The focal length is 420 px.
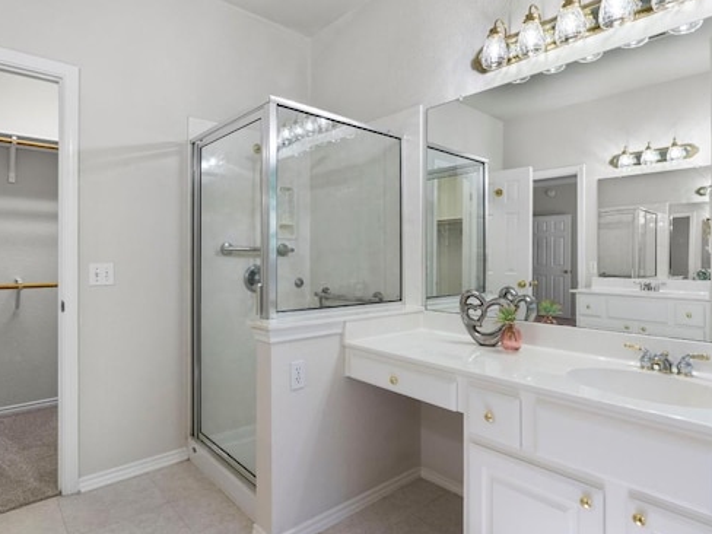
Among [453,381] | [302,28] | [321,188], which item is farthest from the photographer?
[302,28]

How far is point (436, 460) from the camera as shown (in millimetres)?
2238

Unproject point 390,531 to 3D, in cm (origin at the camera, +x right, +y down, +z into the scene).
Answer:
(14, 113, 183)

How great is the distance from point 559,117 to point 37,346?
12.1 feet

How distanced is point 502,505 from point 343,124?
172cm

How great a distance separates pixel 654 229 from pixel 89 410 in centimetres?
261

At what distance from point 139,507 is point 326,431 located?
975 millimetres

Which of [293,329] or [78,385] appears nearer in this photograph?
[293,329]

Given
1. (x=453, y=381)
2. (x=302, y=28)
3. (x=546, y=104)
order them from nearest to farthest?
(x=453, y=381) < (x=546, y=104) < (x=302, y=28)

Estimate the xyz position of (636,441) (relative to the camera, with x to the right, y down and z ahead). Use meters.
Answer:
(0.68, 0.43, 1.06)

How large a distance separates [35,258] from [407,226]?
2789 millimetres

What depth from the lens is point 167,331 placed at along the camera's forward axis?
2.35 metres

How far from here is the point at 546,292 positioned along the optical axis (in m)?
1.78

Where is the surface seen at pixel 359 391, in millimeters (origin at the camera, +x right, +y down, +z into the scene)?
(15, 580, 1976)

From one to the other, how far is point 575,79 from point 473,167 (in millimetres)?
523

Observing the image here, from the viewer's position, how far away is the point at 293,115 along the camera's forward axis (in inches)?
72.1

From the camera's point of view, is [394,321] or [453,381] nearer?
[453,381]

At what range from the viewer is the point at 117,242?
85.5 inches

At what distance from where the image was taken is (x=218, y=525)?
183cm

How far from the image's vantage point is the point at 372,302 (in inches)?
85.4

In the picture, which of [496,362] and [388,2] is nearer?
[496,362]

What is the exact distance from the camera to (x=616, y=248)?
1634mm

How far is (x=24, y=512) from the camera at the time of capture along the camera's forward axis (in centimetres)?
188
